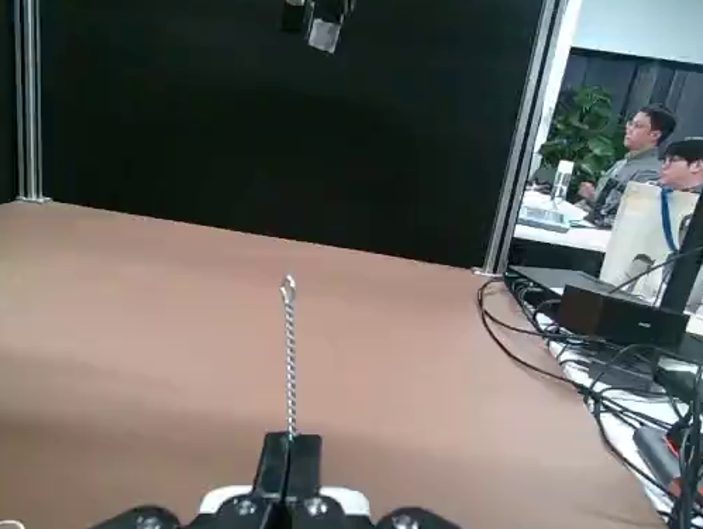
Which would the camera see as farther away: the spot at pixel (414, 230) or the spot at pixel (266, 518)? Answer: the spot at pixel (414, 230)
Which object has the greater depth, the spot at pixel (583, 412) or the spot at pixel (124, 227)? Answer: the spot at pixel (124, 227)
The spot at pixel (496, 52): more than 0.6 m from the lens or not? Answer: yep
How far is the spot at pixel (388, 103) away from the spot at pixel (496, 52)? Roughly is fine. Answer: about 0.24 m
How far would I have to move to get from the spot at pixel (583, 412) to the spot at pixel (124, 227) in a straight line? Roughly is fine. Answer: about 0.98 m
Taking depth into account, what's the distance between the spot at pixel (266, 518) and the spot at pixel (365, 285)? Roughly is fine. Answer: about 0.97 m
